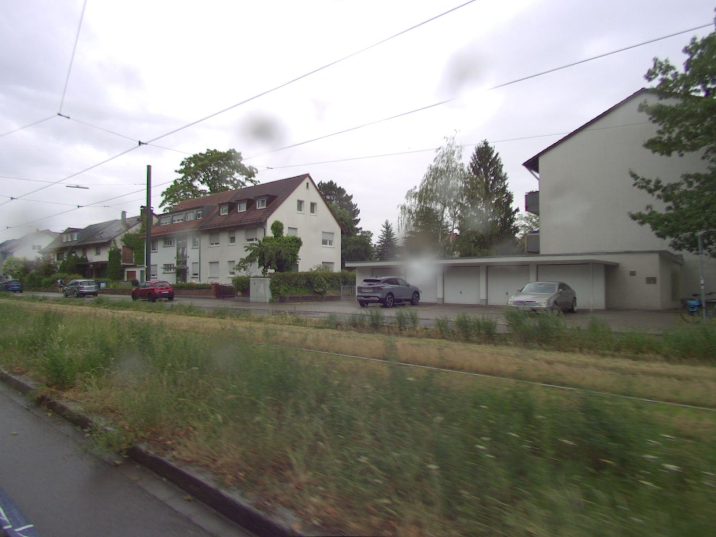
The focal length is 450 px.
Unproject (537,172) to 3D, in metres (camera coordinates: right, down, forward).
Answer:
(12.44, -6.50, 31.56)

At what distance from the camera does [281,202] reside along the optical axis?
38.7m

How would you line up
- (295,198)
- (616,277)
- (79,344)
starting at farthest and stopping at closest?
(295,198), (616,277), (79,344)

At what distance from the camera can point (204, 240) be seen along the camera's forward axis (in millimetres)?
42855

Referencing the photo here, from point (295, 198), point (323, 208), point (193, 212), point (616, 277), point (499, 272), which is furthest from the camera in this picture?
point (193, 212)

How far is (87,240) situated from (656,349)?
234 ft

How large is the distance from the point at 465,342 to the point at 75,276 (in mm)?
61927

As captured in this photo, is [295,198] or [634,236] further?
[295,198]

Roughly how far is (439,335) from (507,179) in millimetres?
46162

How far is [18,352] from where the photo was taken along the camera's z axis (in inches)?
279

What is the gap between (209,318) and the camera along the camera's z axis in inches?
691

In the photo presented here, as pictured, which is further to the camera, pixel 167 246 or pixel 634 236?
pixel 167 246

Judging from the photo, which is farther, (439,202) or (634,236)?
(439,202)

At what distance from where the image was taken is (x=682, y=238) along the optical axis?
1999 cm

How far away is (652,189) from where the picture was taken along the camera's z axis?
21.1 metres

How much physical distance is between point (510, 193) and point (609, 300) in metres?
32.6

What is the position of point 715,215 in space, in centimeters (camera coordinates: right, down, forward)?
(1183, -171, 1524)

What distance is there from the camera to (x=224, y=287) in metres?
38.7

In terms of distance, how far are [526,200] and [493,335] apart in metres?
22.2

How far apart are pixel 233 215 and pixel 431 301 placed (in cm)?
2299

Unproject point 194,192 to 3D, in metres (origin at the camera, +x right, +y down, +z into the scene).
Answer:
(-26.97, -12.14, 72.47)

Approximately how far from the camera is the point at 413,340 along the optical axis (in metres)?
10.9

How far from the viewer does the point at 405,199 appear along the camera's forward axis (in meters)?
44.8
